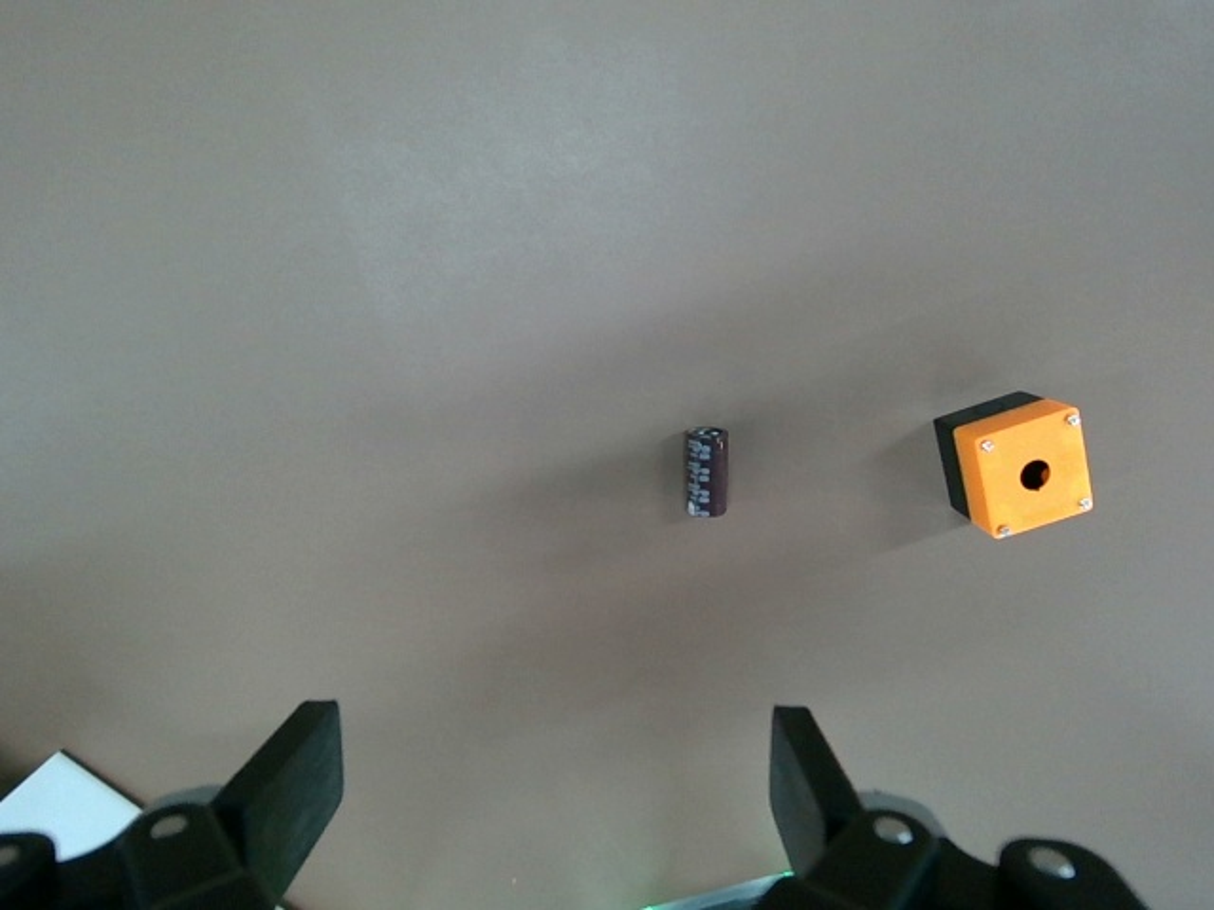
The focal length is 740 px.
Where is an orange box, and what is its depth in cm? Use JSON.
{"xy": [1019, 469], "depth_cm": 49.5}
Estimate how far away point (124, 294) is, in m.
0.505
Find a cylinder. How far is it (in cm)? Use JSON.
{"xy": [708, 473], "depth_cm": 52.7}
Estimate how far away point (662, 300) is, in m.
0.520
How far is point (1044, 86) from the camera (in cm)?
49.0
